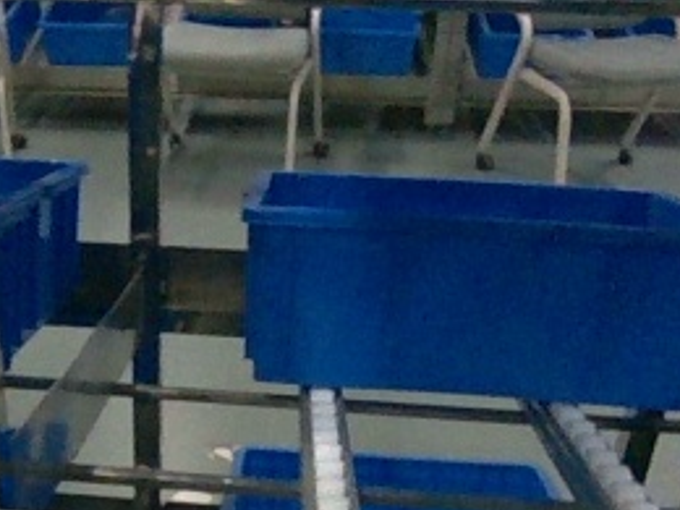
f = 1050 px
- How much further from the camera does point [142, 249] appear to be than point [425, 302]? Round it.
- about 26cm
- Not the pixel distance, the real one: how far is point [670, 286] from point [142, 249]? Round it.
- about 59cm
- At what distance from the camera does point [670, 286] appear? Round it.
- about 102cm
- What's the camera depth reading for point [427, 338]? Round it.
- about 102cm
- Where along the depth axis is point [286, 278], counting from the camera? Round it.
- about 100cm
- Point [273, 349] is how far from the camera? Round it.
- about 102cm
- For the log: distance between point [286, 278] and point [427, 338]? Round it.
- about 15cm
